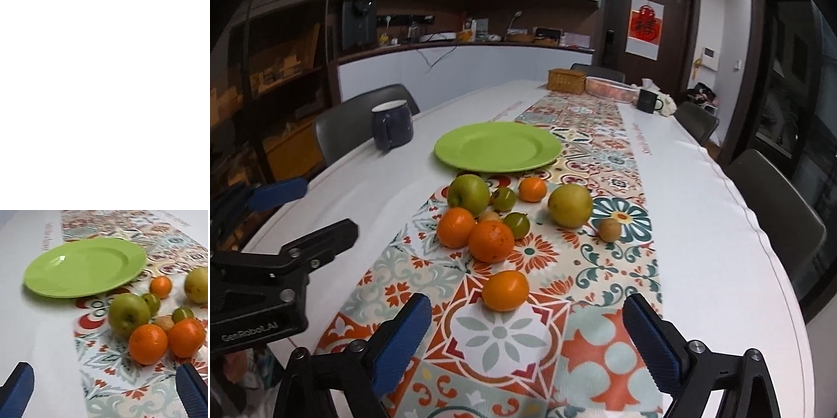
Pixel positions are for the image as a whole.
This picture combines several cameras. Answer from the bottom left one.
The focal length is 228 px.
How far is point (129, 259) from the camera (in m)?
0.396
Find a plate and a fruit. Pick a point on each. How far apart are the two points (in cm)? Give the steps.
Plate: pixel (84, 267), depth ≈ 41.1 cm
Fruit: pixel (148, 344), depth ≈ 21.2 cm
Difference in the image plane ≈ 13.2 cm
Depth difference = 41.1 - 21.2 = 19.9 cm
Total distance = √(difference in the image plane² + depth difference²) = √(13.2² + 19.9²) = 23.9 cm
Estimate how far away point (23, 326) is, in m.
0.308
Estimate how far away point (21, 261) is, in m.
0.497
